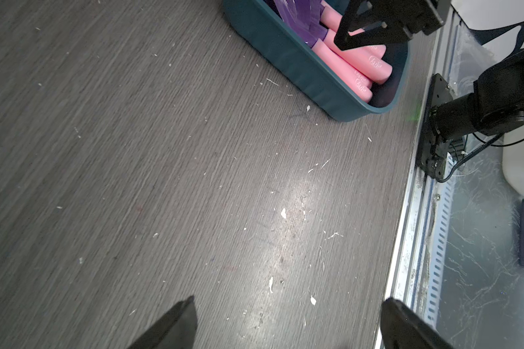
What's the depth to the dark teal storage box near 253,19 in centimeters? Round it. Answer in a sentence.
I'd estimate 23 cm.

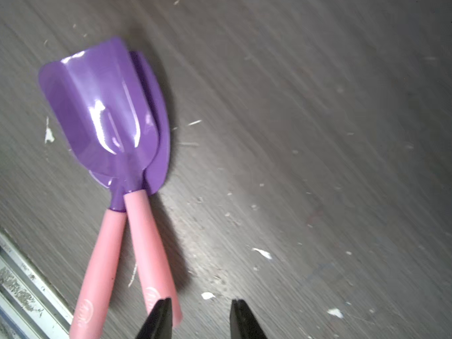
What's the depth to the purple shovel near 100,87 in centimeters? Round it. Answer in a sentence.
I'd estimate 16 cm.

